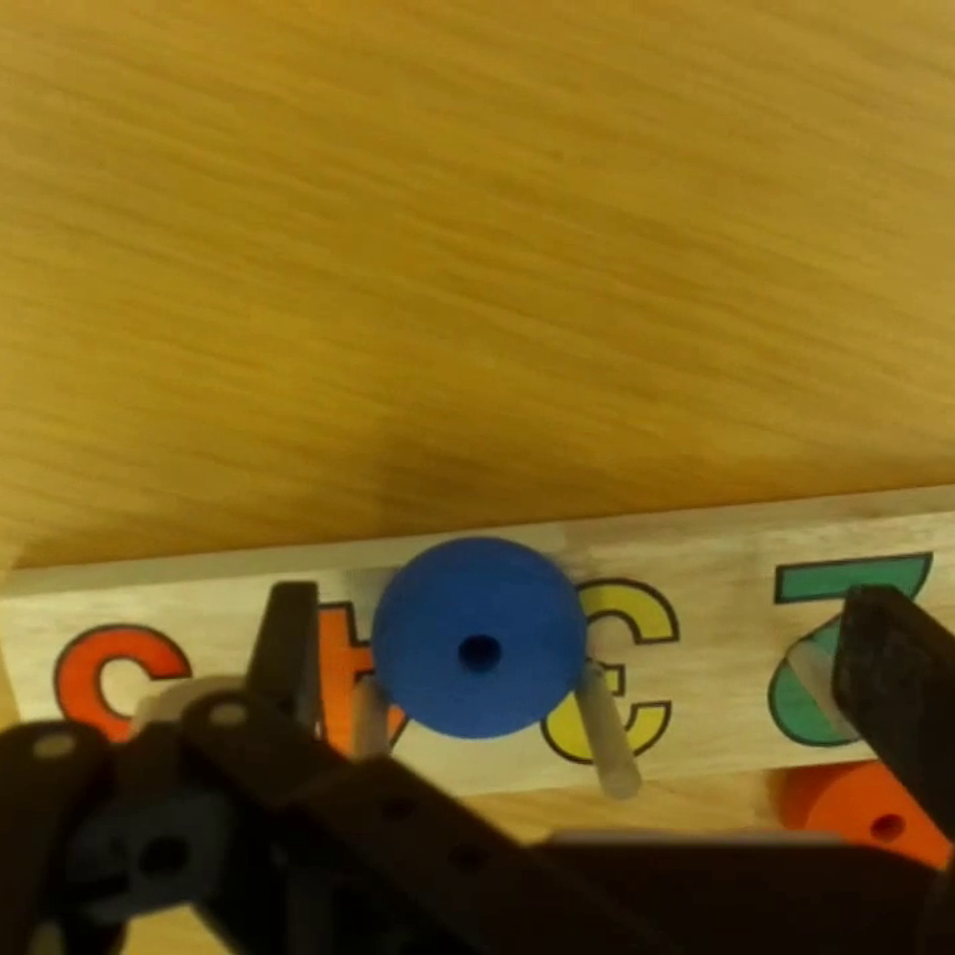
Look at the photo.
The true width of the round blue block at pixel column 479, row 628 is 3.8 centimeters.
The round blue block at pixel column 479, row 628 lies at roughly 17.0 centimeters from the camera.
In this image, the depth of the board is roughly 18.1 centimeters.
